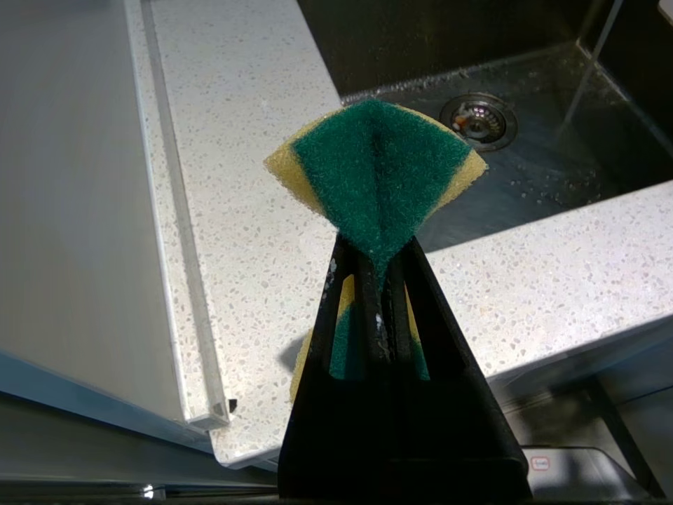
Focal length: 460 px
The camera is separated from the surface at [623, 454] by 96.6 centimeters.
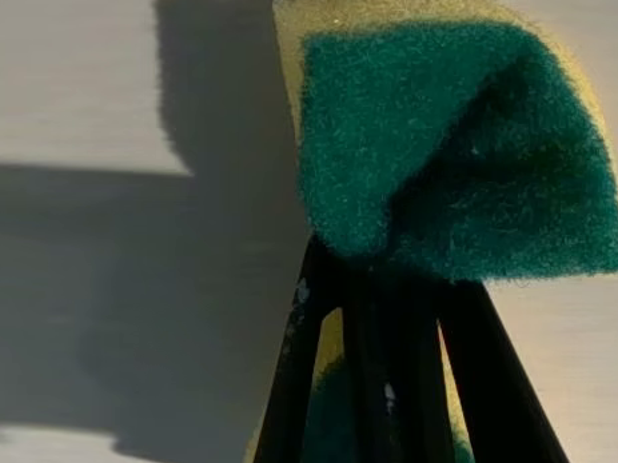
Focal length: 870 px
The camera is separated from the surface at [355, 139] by 11.2 centimeters.
